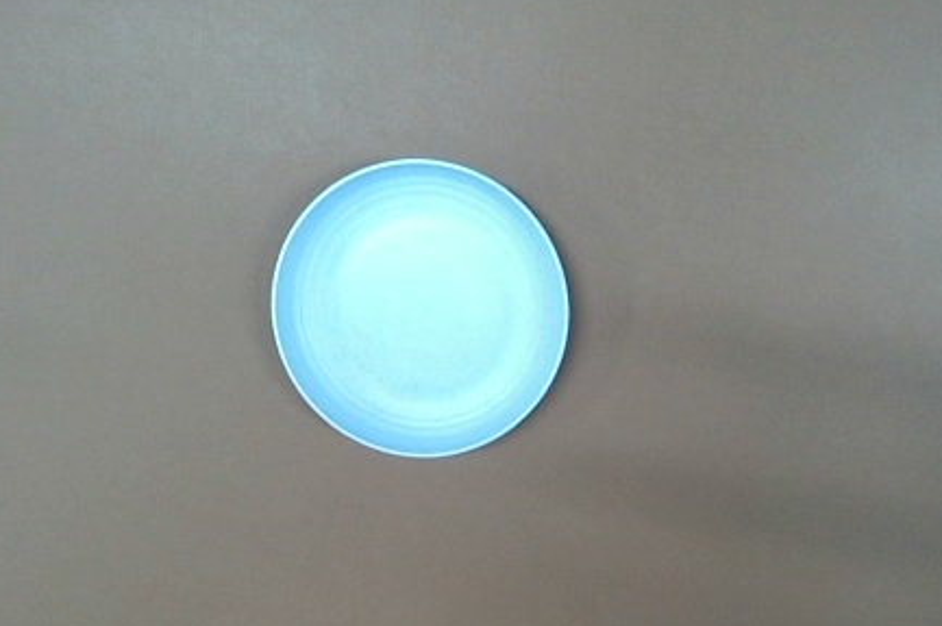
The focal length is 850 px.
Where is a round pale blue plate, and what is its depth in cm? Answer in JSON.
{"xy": [420, 288], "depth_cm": 57.8}
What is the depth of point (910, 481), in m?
0.611
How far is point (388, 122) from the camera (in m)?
0.552
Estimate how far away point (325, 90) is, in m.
0.547
